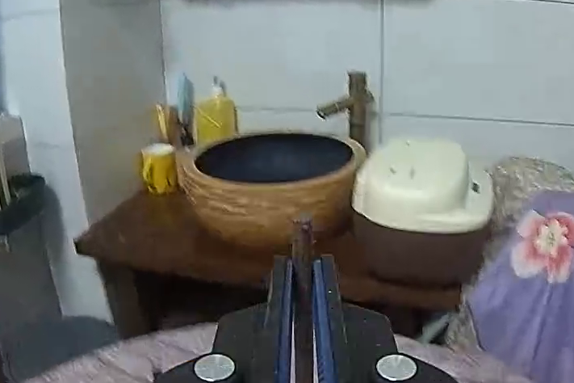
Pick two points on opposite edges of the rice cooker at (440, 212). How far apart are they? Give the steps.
Physical size ≈ 22.8 cm
Endpoints: (354, 207), (491, 215)
Apparent size = √((491 − 354)² + (215 − 207)²) = 137 px
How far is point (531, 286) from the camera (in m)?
0.731
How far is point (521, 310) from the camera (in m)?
0.729
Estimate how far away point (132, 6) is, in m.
1.154
